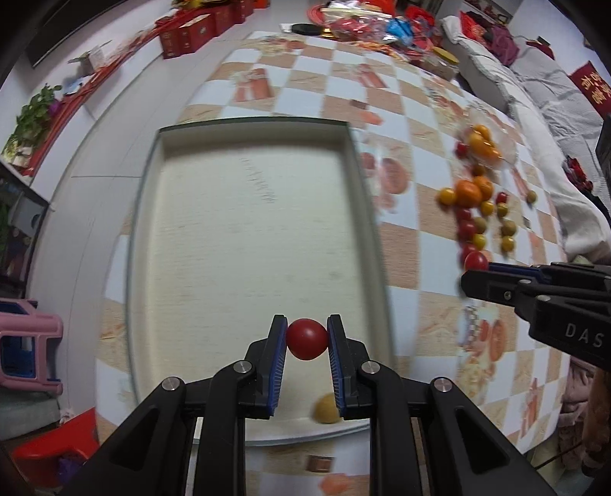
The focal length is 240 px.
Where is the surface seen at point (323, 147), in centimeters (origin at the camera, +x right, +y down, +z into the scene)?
(2.1, -11.5, 25.2)

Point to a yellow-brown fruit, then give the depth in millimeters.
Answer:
(325,410), 158 millimeters

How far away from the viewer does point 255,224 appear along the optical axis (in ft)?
0.694

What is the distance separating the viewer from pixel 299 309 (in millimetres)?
194

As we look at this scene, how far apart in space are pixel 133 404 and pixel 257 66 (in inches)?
18.99

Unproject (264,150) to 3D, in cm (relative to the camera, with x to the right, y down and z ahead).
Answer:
(-4.4, -10.6, 23.9)

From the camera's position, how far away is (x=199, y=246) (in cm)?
19.8

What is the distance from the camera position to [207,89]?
271 millimetres

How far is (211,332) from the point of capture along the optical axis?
0.177 metres

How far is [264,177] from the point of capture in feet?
0.750

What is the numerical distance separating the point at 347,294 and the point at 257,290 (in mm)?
77

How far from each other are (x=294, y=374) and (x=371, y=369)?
0.125 m

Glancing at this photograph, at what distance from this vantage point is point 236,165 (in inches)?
9.03

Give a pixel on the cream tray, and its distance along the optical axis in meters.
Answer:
(243, 229), 0.208 meters

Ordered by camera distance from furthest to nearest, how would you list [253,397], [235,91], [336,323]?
[235,91] > [336,323] > [253,397]

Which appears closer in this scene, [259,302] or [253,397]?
[253,397]

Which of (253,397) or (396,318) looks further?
(396,318)

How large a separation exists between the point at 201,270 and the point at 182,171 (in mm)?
113

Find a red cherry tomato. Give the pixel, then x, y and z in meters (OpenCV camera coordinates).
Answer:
(306, 339), at (0.000, 0.043, 0.106)

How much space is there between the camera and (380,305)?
7.40 inches

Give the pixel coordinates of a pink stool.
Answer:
(25, 352)
